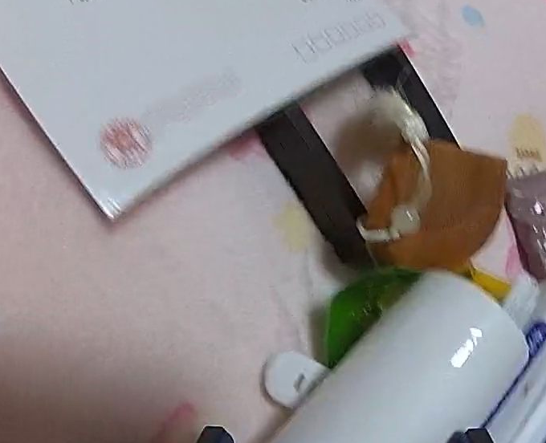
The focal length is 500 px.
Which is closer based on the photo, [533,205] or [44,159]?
[44,159]

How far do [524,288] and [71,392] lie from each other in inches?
5.98

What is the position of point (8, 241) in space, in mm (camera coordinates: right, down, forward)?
(-67, 2, 112)

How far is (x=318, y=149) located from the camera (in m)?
0.154

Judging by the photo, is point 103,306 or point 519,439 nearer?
point 103,306

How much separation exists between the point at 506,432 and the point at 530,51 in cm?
23.6

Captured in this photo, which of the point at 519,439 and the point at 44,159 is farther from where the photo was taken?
the point at 519,439

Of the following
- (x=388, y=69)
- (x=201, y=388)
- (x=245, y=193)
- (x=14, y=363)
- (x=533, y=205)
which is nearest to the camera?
(x=14, y=363)

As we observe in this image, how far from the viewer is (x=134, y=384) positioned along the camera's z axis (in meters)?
0.119

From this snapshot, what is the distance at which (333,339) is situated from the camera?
0.147 meters

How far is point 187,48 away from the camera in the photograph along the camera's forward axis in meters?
0.142

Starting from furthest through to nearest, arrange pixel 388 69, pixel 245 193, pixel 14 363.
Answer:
pixel 388 69
pixel 245 193
pixel 14 363

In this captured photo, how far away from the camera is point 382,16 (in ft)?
0.593

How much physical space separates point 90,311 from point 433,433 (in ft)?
0.300

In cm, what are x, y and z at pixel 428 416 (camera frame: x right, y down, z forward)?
(3.7, 4.6, 10.8)

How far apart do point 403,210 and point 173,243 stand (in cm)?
6.5

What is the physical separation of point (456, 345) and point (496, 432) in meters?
0.050

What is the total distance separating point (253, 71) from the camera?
149mm

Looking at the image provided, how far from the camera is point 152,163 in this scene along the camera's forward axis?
12.7 centimetres

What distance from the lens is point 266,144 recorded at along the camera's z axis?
159mm

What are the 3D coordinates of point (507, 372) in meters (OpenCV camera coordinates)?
(0.063, 0.040, 0.117)

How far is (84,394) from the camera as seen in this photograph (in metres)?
0.112

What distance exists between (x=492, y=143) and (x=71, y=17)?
196 millimetres
